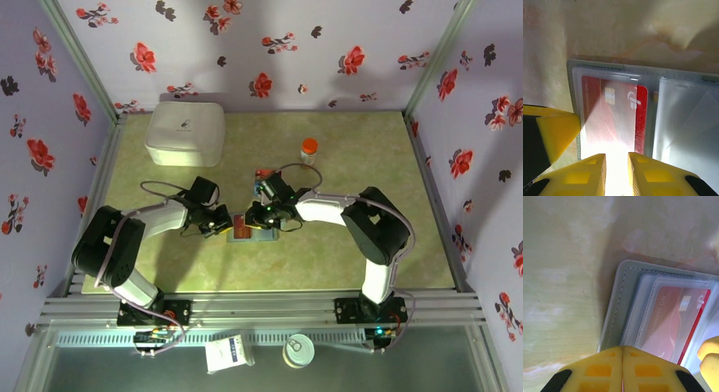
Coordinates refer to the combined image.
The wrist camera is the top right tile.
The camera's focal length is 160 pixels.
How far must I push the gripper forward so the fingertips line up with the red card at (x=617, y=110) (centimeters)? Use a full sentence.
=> Along where the gripper points, the separation between its tips and the red card at (x=617, y=110) is 2.1 cm.
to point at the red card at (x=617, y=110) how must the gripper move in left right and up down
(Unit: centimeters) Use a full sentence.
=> For a straight-on approach to the red card at (x=617, y=110), shift the end effector 0.0 cm right and 2.2 cm up.
